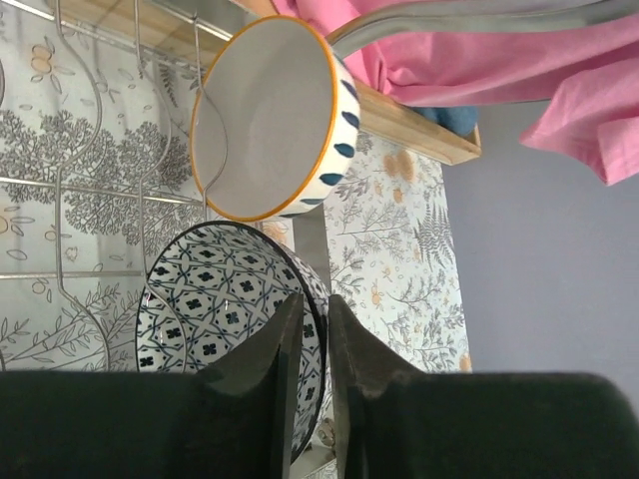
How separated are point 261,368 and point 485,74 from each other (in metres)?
0.379

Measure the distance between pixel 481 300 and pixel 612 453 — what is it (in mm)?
647

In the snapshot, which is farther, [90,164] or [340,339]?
[90,164]

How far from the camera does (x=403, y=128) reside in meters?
0.461

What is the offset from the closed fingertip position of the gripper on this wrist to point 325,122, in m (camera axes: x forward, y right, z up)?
(0.034, 0.006, 0.076)

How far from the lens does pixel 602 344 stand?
20.78 inches

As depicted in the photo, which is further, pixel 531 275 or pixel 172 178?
pixel 531 275

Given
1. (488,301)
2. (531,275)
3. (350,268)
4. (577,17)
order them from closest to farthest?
1. (577,17)
2. (350,268)
3. (531,275)
4. (488,301)

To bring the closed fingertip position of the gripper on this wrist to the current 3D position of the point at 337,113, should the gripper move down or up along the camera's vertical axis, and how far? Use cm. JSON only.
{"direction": "up", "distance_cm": 8.0}

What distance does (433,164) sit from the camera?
59.8 cm

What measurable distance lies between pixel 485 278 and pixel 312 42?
533 millimetres

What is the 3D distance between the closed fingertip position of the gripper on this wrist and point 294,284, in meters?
0.037

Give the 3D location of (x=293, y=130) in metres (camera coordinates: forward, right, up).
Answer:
(0.207, -0.016, 0.061)

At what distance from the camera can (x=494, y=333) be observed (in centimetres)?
61.6

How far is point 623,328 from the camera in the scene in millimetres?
513

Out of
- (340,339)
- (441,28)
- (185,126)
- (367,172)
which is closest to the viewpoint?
(340,339)

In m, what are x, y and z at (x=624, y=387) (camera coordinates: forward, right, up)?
(0.033, 0.026, -0.012)

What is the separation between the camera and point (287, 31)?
20.3 cm

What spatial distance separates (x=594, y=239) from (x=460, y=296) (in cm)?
19.7

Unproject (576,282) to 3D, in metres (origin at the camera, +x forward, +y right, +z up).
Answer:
(0.545, 0.361, -0.055)

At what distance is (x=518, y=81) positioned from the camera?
35.1 cm

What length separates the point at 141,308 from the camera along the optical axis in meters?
0.195

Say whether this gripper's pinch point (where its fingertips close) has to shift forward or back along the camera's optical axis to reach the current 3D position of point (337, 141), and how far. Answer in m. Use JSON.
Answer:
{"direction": "forward", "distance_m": 0.037}

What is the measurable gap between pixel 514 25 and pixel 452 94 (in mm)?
193

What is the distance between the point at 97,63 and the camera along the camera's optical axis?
24.1cm

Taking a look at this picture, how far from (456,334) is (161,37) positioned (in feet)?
1.671

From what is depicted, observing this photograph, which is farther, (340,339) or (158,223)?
(158,223)
